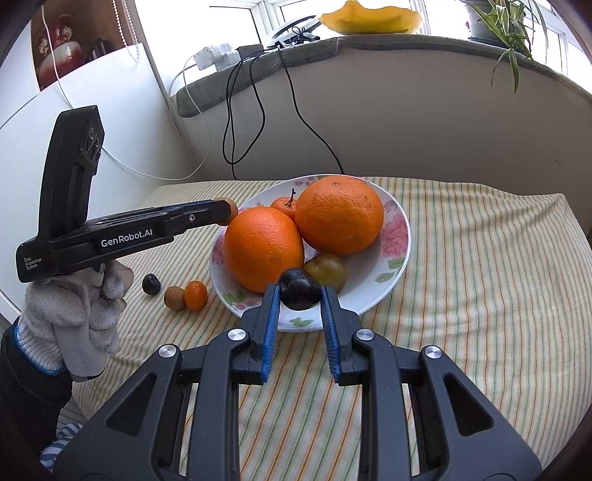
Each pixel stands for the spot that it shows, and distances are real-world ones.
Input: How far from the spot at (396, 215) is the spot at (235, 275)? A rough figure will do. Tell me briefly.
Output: Looks like 14 cm.
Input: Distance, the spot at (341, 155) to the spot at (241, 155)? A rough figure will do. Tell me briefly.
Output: Roughly 23 cm in a straight line.
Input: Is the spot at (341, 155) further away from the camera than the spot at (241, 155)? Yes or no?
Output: no
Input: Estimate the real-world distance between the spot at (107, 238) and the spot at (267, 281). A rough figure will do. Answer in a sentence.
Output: It comes to 11 cm.
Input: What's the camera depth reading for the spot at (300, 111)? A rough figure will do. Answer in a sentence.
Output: The spot at (300, 111) sits about 38 cm away.
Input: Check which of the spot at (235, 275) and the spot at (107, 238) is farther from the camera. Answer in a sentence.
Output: The spot at (235, 275) is deeper.
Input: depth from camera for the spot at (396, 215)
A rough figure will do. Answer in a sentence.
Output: That's 18 cm.
